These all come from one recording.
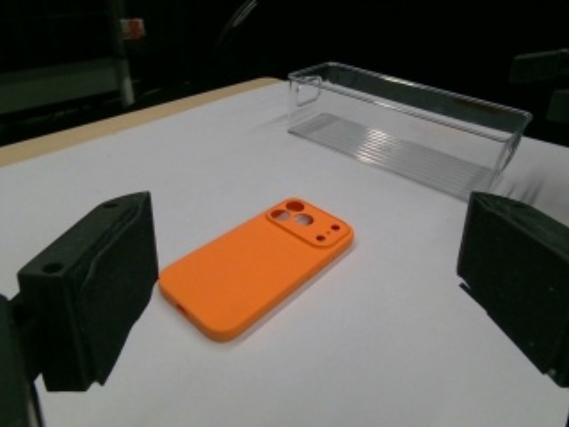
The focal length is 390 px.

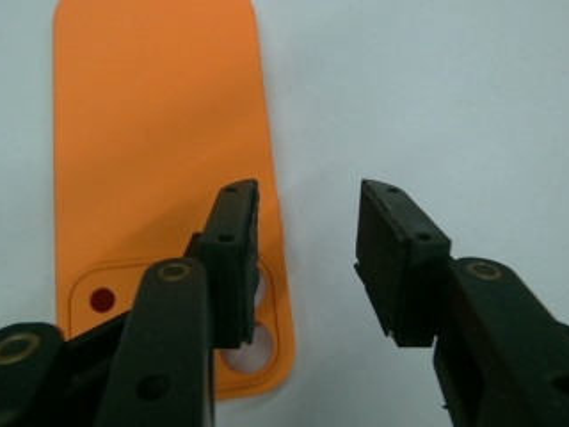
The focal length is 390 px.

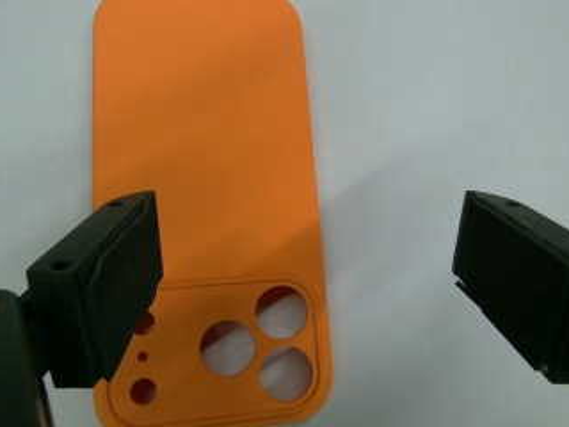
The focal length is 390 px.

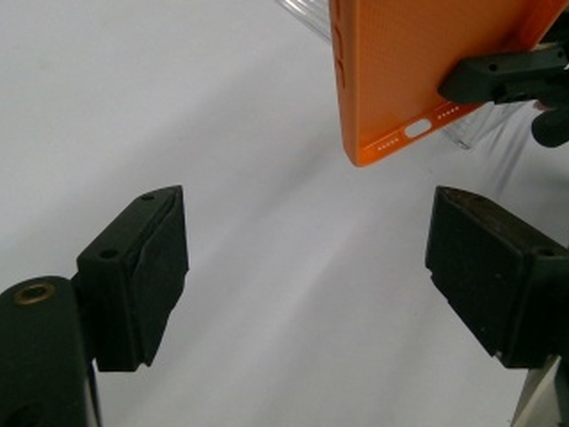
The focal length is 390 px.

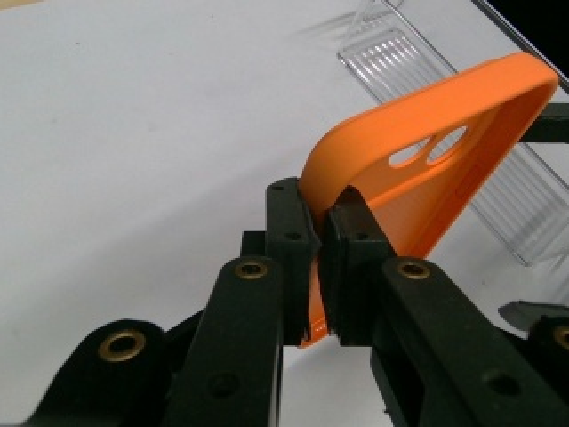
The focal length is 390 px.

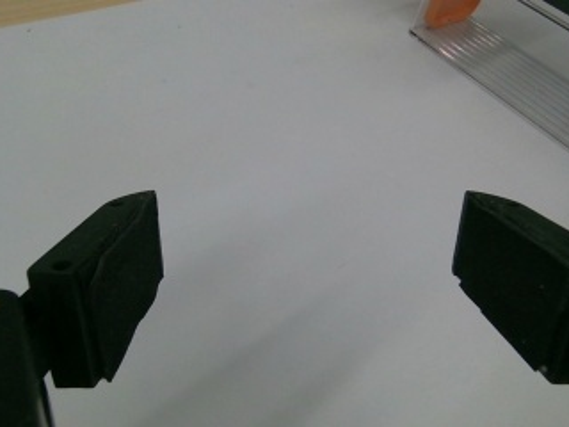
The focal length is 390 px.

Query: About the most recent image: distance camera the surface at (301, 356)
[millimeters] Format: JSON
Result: {"estimate_mm": 190}
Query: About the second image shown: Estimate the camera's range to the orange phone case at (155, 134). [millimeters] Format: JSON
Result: {"estimate_mm": 139}
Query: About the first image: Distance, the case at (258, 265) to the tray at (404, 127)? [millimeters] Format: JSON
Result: {"estimate_mm": 226}
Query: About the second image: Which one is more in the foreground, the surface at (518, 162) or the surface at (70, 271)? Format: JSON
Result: {"estimate": "surface at (70, 271)"}
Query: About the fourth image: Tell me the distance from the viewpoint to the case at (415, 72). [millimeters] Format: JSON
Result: {"estimate_mm": 140}
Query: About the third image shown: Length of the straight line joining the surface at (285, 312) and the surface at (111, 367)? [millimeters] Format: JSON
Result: {"estimate_mm": 75}
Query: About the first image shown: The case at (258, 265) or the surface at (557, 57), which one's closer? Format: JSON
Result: {"estimate": "case at (258, 265)"}
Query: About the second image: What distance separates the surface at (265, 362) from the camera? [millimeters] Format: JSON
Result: {"estimate_mm": 127}
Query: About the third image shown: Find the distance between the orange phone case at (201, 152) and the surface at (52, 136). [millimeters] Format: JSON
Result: {"estimate_mm": 56}
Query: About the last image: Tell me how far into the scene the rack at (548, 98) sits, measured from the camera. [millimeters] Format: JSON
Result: {"estimate_mm": 349}
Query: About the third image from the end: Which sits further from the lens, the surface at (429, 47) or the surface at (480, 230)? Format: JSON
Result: {"estimate": "surface at (429, 47)"}
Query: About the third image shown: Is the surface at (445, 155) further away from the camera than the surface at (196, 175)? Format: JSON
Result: {"estimate": true}
